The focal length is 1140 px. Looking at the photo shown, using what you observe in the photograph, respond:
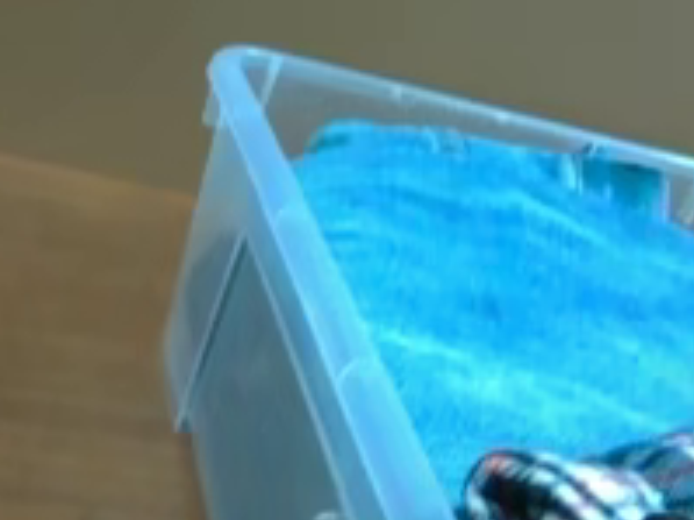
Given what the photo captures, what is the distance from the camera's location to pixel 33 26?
56.7 cm

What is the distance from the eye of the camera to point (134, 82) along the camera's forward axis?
601 mm

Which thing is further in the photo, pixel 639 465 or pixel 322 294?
pixel 322 294

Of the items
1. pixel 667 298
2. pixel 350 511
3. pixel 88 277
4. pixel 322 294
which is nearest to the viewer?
pixel 350 511

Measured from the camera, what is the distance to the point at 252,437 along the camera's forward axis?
1.243 ft

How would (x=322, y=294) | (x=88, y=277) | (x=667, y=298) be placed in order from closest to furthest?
(x=322, y=294) → (x=667, y=298) → (x=88, y=277)

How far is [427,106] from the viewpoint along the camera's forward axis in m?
0.49

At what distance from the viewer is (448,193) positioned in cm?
43.1

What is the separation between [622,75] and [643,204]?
226 mm

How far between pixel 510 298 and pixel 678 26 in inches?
12.86

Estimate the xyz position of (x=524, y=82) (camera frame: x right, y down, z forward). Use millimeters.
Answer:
(95, -100, 665)

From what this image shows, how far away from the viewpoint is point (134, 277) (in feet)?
1.79

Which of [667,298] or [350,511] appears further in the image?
[667,298]

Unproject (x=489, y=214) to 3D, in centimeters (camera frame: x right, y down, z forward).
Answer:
(4.9, -1.7, 43.0)

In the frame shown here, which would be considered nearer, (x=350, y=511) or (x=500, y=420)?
(x=350, y=511)

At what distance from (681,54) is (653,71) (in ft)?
0.06

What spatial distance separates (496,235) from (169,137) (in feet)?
0.84

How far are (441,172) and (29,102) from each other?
0.848ft

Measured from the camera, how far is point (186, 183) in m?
0.64

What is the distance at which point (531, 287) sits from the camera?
16.18 inches

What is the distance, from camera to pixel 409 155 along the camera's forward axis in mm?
444

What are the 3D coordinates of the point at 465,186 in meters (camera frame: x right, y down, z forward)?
(0.041, -0.028, 0.438)

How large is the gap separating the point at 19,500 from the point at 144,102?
0.28 metres
